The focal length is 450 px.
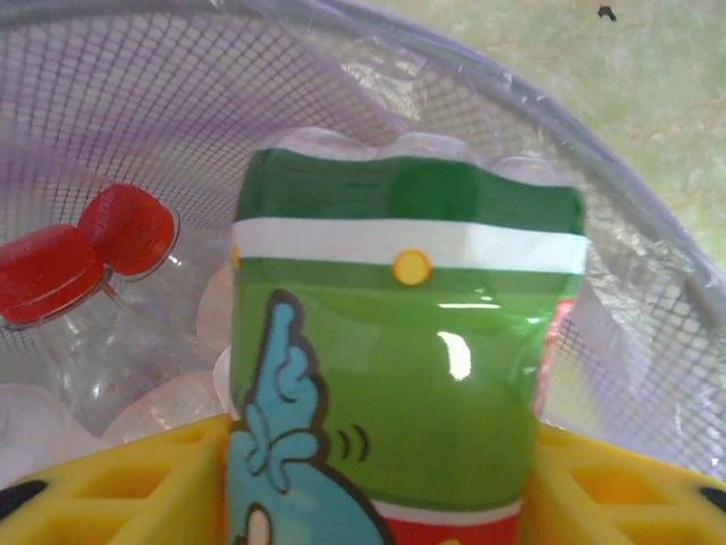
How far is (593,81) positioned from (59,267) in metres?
0.491

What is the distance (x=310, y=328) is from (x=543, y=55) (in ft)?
1.580

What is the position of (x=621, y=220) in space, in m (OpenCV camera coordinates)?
(0.061, -0.012, 0.105)

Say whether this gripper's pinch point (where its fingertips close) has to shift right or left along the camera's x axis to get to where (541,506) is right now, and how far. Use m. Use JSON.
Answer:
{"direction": "right", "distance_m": 0.026}

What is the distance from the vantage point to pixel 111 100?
11.8 centimetres

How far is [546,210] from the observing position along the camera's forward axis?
63mm

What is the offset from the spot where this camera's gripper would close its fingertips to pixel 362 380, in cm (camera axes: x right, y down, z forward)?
(-0.1, -1.5, -3.5)

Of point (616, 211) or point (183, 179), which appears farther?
point (183, 179)

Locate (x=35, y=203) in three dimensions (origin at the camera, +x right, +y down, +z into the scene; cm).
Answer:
(-10.1, -2.1, 13.7)

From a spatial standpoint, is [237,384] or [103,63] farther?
[103,63]

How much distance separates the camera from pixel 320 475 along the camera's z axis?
2.44 inches

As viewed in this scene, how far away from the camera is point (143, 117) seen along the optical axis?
0.417 ft

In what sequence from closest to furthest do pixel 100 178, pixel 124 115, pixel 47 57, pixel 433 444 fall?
pixel 433 444, pixel 47 57, pixel 124 115, pixel 100 178

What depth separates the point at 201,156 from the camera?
153 mm

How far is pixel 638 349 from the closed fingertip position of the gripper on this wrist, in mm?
74

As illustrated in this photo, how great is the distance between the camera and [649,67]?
0.458 metres

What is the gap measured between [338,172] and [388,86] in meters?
0.056

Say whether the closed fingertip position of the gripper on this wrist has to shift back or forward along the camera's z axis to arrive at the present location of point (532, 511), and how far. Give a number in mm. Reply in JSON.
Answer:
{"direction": "back", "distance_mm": 25}

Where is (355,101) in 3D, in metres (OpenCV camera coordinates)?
(-0.002, -0.044, 0.114)

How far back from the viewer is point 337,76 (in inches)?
4.32

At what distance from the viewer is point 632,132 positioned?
44.1 cm

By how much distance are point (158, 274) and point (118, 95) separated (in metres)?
0.066

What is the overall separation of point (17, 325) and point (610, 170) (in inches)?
6.48

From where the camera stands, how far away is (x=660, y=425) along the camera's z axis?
0.115 metres

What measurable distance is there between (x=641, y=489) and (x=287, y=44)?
0.112 metres

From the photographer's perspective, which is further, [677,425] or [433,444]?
[677,425]

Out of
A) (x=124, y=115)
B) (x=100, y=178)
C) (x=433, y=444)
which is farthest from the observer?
(x=100, y=178)
